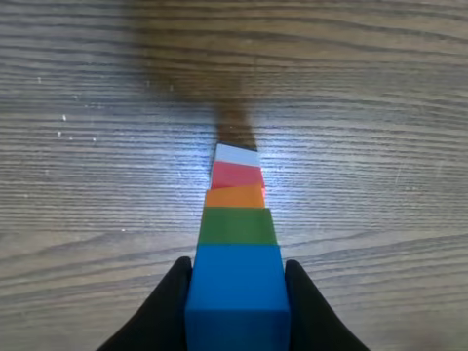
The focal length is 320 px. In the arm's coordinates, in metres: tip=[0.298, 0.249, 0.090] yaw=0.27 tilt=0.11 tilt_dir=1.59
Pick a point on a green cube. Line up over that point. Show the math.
Green cube: pixel (237, 226)
Where the gripper would land: (237, 276)
Offset right in the picture ≈ 0.000 m
Offset up in the picture ≈ 0.009 m
Picture right, in the arm's axes = (cos(yaw), sin(yaw)) = (cos(0.27), sin(0.27)) = (0.964, 0.267)
Picture up, in the arm's axes = (-sin(yaw), cos(yaw)) = (-0.267, 0.964)
Move = offset right × picture right + offset up × picture up = 0.000 × (0.964, 0.267) + 0.009 × (-0.267, 0.964) = (-0.002, 0.009) m
New position = tip + move = (0.298, 0.249) + (-0.002, 0.009) = (0.296, 0.258) m
Distance to move = √((-0.002)² + 0.009²) = 0.009 m
Already lined up (within 0.02 m)? 0.009 < 0.02, so yes
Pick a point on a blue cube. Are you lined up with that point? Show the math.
Blue cube: pixel (237, 278)
Where the gripper would land: (237, 276)
Offset right in the picture ≈ 0.000 m
Offset up in the picture ≈ 0.009 m
Picture right, in the arm's axes = (cos(yaw), sin(yaw)) = (cos(0.27), sin(0.27)) = (0.964, 0.267)
Picture up, in the arm's axes = (-sin(yaw), cos(yaw)) = (-0.267, 0.964)
Move = offset right × picture right + offset up × picture up = 0.000 × (0.964, 0.267) + 0.009 × (-0.267, 0.964) = (-0.002, 0.009) m
New position = tip + move = (0.298, 0.249) + (-0.002, 0.009) = (0.296, 0.258) m
Distance to move = √((-0.002)² + 0.009²) = 0.009 m
Lined up (within 0.02 m)? 0.009 < 0.02, so yes
